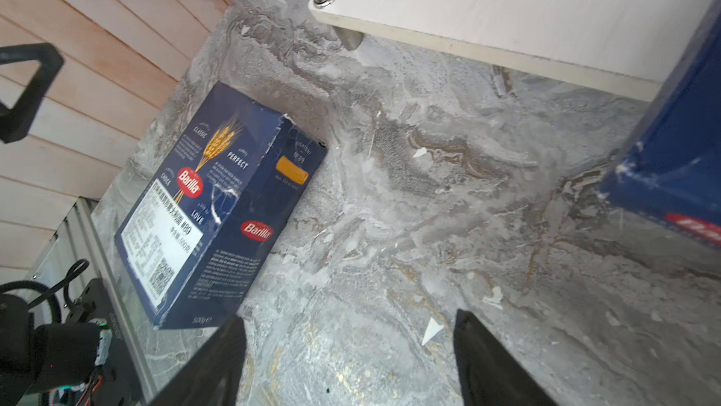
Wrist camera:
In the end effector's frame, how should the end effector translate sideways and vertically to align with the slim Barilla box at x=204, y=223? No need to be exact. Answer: left by 0.13 metres, then down by 0.06 metres
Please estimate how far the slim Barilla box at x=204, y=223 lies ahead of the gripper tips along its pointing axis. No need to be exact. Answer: 0.14 metres
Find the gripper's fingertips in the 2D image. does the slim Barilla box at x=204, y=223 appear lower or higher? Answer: higher
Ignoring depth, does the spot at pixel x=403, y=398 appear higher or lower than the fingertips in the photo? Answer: lower
